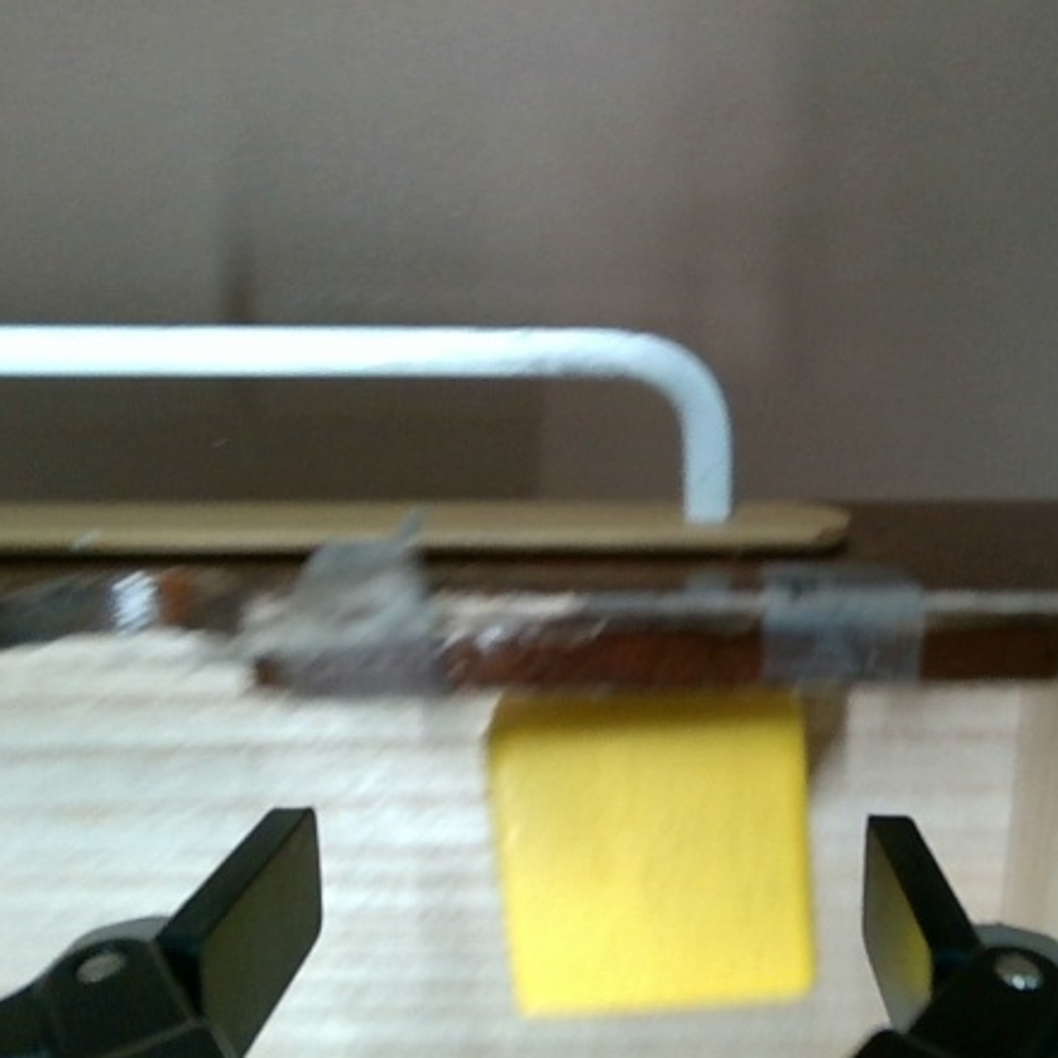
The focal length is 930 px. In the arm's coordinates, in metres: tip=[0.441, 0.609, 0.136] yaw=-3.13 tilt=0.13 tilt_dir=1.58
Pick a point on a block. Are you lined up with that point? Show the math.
Block: pixel (651, 855)
Spot straight below the gripper: (602, 838)
Error right in the image ~ 0.009 m
Error up in the image ~ 0.009 m
Image right, in the arm's axes = (cos(yaw), sin(yaw)) = (cos(-3.13), sin(-3.13)) = (-1.000, -0.012)
Image up, in the arm's axes = (-sin(yaw), cos(yaw)) = (0.012, -1.000)
Move = error right * image right + error up * image up = 0.009 * (-1.000, -0.012) + 0.009 * (0.012, -1.000) = (-0.009, -0.009) m
Goal = tip + move = (0.441, 0.609) + (-0.009, -0.009) = (0.432, 0.600) m
Distance to move = sqrt((-0.009)**2 + (-0.009)**2) = 0.013 m
Lined up (within 0.02 m)? 0.013 < 0.02, so yes
